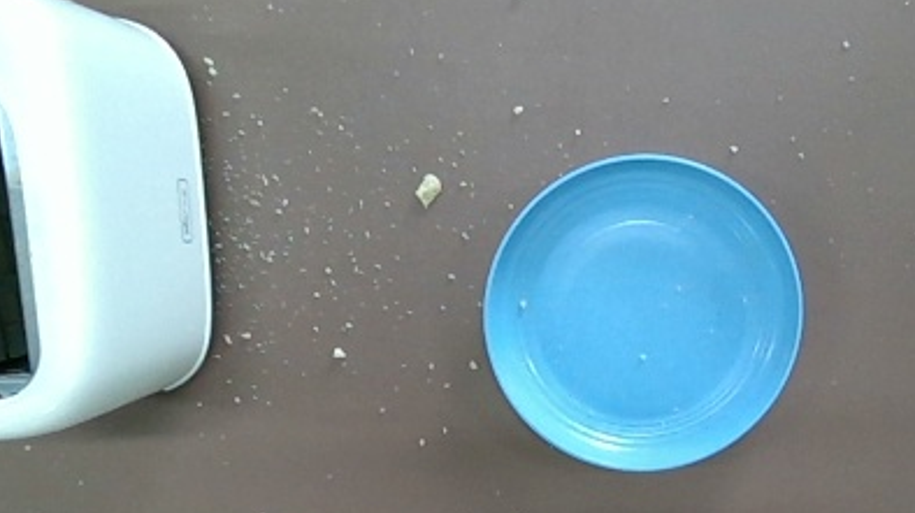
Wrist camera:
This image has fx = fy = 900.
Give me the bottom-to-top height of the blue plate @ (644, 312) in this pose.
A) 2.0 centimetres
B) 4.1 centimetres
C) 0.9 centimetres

A)

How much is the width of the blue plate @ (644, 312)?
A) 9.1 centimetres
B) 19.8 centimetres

B)

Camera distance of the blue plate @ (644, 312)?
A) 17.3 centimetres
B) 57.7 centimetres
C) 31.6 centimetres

B)

